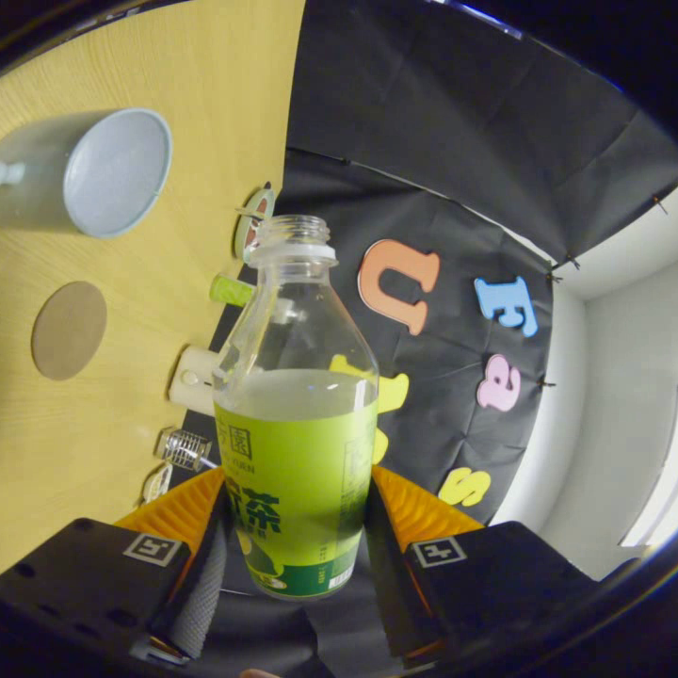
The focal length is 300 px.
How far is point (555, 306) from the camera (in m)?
1.15
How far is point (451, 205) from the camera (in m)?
1.02
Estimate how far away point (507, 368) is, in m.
1.00
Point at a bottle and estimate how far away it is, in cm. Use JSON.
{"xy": [297, 408], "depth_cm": 8.8}
